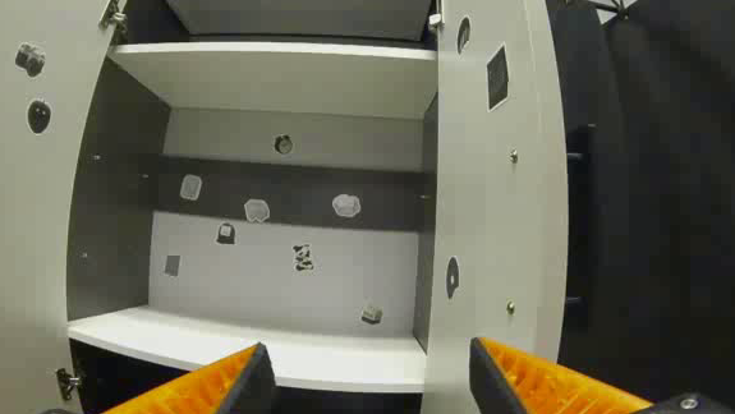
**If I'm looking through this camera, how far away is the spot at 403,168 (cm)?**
75.8 cm

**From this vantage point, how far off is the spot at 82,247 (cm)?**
47.2 cm

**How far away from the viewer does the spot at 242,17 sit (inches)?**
24.8 in

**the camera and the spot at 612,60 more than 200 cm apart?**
no

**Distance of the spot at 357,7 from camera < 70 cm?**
yes

